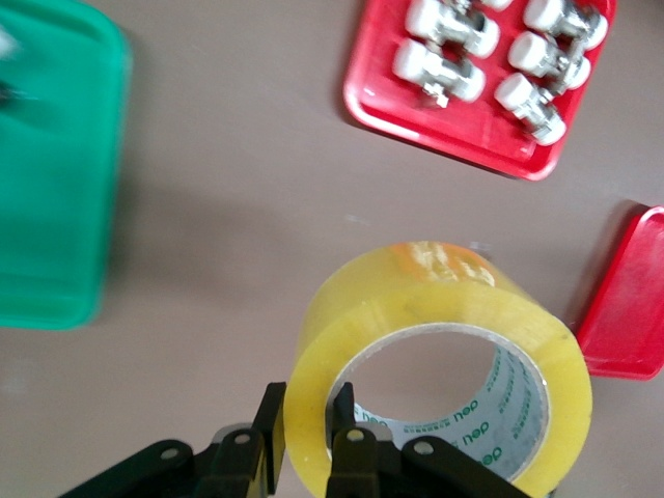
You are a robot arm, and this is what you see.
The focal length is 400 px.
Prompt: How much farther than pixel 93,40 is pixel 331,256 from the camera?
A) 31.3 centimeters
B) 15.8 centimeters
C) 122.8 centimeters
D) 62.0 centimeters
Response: B

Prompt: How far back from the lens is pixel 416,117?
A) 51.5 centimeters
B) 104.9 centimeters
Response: A

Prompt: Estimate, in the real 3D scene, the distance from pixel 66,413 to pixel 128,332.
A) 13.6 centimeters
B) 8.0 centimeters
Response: A

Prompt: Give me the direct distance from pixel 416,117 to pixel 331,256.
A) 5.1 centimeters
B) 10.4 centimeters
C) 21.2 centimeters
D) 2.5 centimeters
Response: C

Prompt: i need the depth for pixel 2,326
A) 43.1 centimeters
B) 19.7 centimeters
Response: A

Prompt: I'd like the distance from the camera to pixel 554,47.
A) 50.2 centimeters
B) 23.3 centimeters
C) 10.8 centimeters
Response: A

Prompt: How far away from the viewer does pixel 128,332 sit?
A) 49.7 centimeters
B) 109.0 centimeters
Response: A

